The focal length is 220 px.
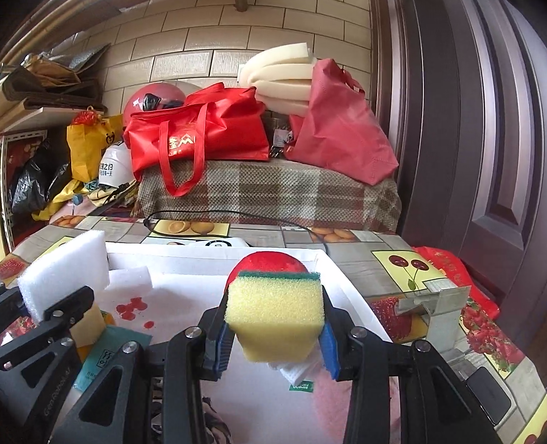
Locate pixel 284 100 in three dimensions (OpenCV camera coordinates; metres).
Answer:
(0.031, -0.358, 0.581)

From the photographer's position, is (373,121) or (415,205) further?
(415,205)

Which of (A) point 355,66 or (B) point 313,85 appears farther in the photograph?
(A) point 355,66

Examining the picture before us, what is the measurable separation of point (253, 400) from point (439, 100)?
78.2 cm

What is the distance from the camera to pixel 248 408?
0.12 m

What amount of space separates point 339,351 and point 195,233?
0.37m

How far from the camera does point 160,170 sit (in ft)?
1.69

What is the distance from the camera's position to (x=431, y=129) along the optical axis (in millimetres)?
475

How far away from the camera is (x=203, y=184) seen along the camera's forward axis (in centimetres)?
53.3

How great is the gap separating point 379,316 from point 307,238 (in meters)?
0.21

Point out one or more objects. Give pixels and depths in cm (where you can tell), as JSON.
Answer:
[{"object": "metal bracket", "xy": [438, 310], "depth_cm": 15.9}, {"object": "red plush ball", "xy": [270, 263]}]

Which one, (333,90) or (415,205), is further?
(415,205)

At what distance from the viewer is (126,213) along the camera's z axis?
22.43 inches

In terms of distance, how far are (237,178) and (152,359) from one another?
498mm

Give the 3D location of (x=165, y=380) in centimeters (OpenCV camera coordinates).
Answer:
(-3.2, 4.6, 4.7)

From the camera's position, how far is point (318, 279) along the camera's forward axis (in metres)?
0.10

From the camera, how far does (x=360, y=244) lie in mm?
400

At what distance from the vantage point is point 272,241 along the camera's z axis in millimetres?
394
